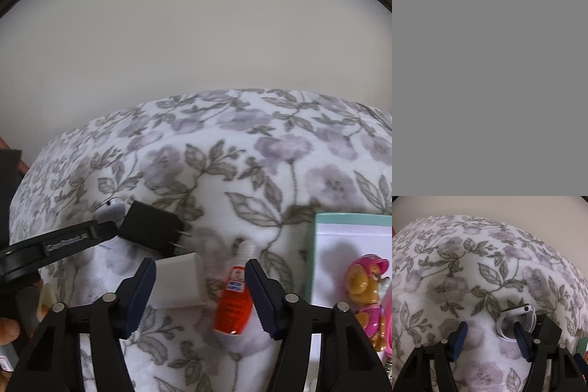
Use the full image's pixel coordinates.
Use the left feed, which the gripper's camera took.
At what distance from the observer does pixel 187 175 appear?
0.217 meters

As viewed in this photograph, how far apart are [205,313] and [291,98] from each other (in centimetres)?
32.3

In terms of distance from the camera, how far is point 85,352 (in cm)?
12.7

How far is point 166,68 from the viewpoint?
0.314 meters

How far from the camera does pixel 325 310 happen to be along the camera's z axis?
0.191 ft

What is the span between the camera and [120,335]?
0.183 feet

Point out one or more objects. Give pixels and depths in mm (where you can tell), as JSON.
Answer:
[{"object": "pink toy dog", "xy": [367, 286]}, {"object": "box", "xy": [376, 223]}, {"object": "white adapter", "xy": [180, 284], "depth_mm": 126}, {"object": "orange bottle", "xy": [233, 305], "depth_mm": 113}]

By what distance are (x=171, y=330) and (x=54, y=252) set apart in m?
0.114

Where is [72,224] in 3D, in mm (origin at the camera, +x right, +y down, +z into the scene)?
(-194, 40, 240)

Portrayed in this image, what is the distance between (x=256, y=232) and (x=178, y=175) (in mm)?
114

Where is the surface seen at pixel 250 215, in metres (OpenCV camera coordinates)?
(0.050, 0.017, 0.167)

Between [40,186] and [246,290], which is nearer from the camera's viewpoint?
[246,290]

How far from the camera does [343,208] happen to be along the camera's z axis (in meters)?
0.138

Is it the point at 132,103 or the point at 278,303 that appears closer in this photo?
the point at 278,303

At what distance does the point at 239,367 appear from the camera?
9.5cm

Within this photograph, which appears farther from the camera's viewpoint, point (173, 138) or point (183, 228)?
point (173, 138)

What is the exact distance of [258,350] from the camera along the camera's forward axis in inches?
3.97

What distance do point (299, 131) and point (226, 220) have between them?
15.6 cm
